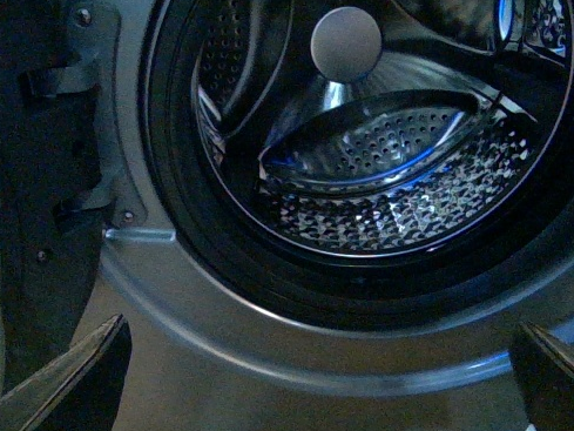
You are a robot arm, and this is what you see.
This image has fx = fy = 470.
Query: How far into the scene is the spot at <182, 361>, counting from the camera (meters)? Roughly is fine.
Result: 0.45
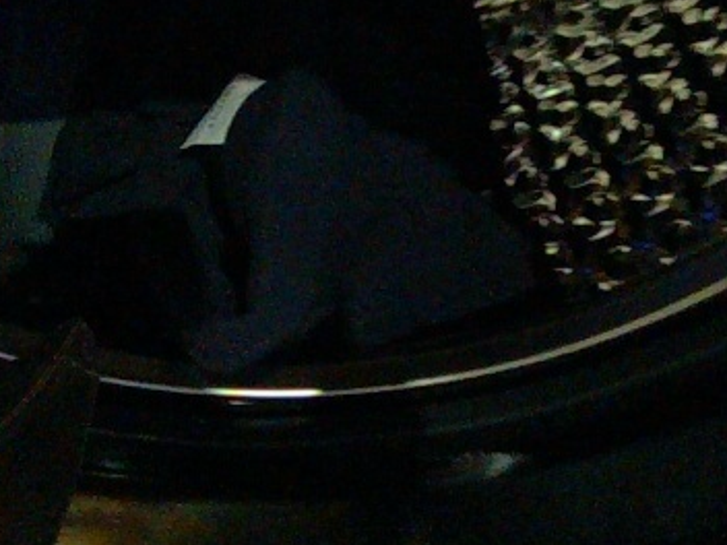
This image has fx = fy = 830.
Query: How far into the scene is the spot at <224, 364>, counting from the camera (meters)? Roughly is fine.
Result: 0.29
